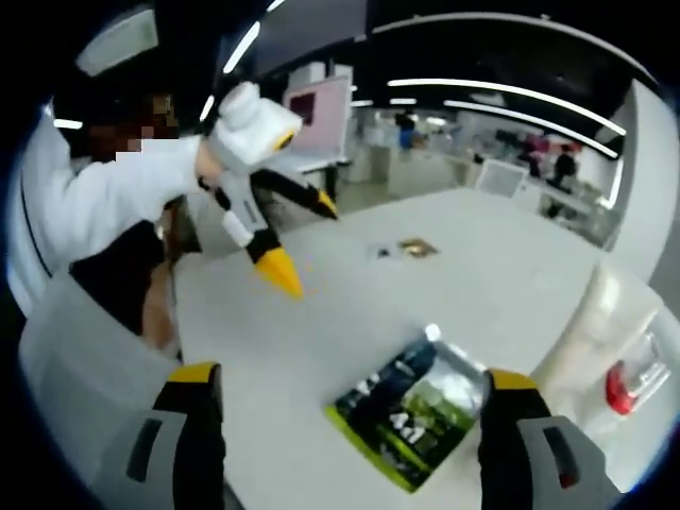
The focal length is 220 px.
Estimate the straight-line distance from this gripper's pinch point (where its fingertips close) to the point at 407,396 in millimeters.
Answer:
104

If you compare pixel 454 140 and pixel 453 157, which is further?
pixel 454 140

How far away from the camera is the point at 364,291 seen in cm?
32.7

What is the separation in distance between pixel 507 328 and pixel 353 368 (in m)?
0.221

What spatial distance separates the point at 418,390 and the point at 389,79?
177.21 inches

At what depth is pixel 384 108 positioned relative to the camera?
132.77 inches

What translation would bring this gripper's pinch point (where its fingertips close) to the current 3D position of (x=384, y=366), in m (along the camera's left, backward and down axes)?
(-0.021, -0.096, 0.054)

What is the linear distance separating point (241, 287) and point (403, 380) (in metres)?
0.273

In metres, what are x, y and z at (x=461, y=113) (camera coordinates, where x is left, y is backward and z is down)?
(-1.762, -2.756, -2.476)

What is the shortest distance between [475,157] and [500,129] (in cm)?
130.3

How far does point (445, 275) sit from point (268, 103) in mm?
352

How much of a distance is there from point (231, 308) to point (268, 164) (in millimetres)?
205

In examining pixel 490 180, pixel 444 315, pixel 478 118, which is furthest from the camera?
pixel 478 118

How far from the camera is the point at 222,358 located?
0.713 feet

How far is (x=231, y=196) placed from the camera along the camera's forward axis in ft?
0.567

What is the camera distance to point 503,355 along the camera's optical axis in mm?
221

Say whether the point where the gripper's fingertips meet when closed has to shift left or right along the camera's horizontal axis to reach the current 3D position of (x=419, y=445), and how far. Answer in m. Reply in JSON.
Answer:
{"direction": "right", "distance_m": 0.046}

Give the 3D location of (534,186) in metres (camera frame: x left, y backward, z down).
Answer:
(-1.761, -1.564, -0.760)

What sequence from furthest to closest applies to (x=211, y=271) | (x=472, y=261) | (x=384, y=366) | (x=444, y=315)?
(x=472, y=261) → (x=211, y=271) → (x=444, y=315) → (x=384, y=366)

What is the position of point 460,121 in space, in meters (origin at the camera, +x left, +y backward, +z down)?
(-1.743, -2.832, -2.334)

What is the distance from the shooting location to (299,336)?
0.256 m

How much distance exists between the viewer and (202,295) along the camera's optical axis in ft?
1.001

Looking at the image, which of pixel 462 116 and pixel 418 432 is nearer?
pixel 418 432

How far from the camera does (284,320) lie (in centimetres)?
27.6

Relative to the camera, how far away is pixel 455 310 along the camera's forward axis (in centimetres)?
29.2

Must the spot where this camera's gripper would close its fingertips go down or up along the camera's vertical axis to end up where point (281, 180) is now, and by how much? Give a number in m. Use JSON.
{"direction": "up", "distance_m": 0.156}

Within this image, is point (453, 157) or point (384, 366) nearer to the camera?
point (384, 366)
